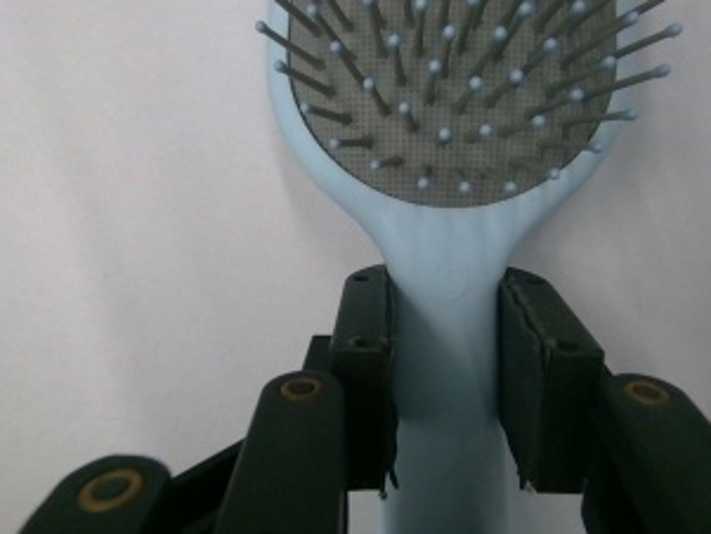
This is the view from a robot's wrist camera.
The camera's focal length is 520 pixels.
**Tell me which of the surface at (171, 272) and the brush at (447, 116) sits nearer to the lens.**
brush at (447, 116)

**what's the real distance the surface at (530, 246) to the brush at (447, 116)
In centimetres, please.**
4.6

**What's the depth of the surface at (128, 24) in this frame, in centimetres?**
13.0

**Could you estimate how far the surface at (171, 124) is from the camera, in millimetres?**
129

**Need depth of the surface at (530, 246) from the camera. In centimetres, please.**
11.5

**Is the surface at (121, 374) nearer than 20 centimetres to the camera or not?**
yep

